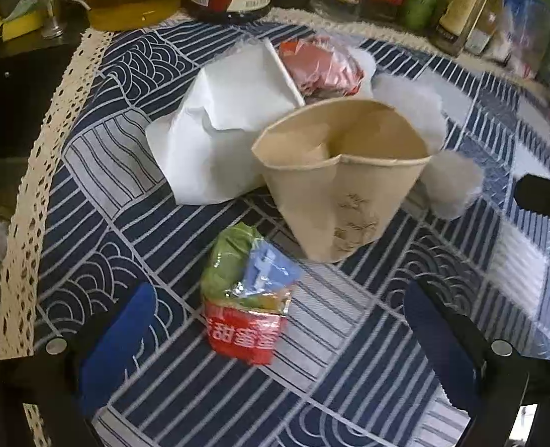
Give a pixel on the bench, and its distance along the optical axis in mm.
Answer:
[331,414], 149 mm

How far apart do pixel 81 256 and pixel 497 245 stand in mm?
314

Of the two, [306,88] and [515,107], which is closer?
[306,88]

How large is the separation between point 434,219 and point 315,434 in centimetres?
17.3

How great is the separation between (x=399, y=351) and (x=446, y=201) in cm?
10.8

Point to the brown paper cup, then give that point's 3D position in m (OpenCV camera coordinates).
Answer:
(341, 182), at (0.030, -0.018, 0.136)

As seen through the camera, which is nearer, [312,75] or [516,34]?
[312,75]

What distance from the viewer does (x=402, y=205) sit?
0.218m

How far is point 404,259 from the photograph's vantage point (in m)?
0.199

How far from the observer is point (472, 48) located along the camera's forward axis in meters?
0.374

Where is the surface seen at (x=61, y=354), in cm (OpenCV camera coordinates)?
(-5.9, 3.7, 6.5)

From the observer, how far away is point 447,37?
32.5 centimetres

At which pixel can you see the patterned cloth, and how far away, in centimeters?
(190, 404), 14.0 centimeters

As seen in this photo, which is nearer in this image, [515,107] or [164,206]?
[164,206]

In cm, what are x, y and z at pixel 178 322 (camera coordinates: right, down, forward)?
(-5.3, 5.5, 15.9)

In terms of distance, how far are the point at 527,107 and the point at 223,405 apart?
1.799 feet

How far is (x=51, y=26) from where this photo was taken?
23.5 centimetres

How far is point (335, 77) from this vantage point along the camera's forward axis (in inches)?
5.31

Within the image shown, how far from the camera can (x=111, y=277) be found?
16.0 centimetres

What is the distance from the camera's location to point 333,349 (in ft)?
0.547
